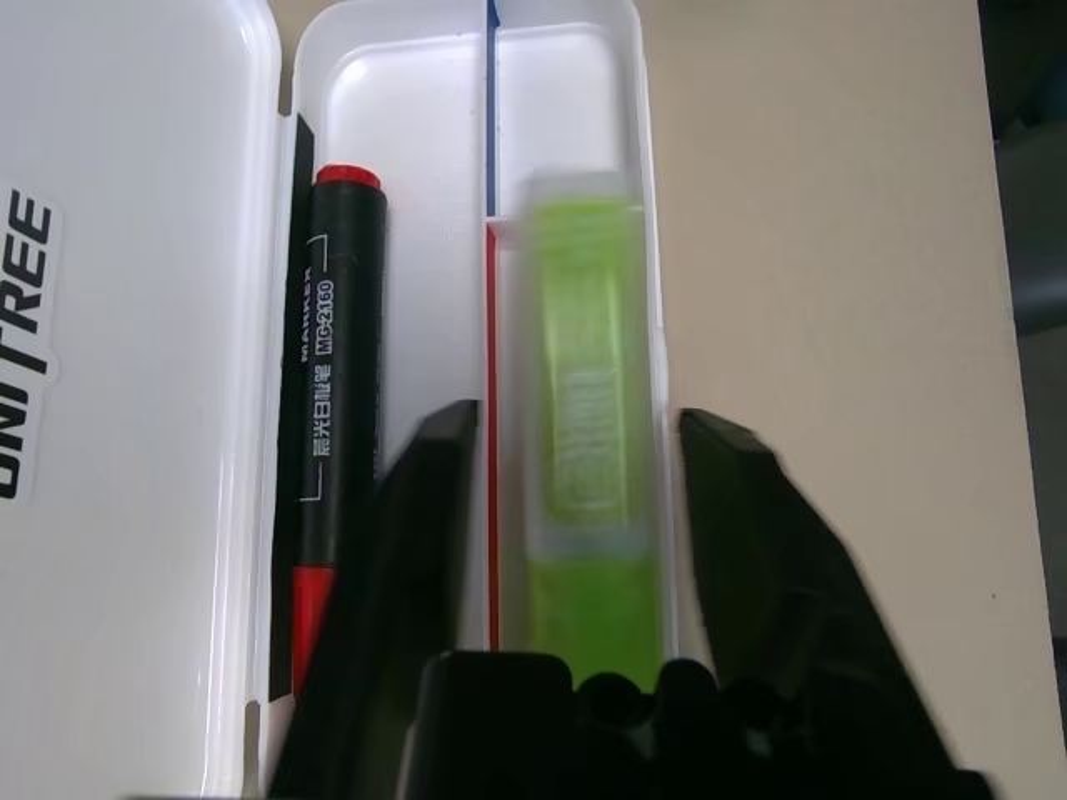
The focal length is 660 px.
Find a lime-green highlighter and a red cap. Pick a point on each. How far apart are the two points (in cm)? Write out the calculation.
Lime-green highlighter: pixel (591, 529), depth ≈ 13.1 cm
Red cap: pixel (330, 174), depth ≈ 15.3 cm
Difference across the image ≈ 9.8 cm
Depth difference = 15.3 - 13.1 = 2.2 cm
Distance = √(difference across the image² + depth difference²) = √(9.8² + 2.2²) = 10.0 cm
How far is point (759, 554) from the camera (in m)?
0.08
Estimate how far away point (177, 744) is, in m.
0.13
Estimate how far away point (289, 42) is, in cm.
18.0
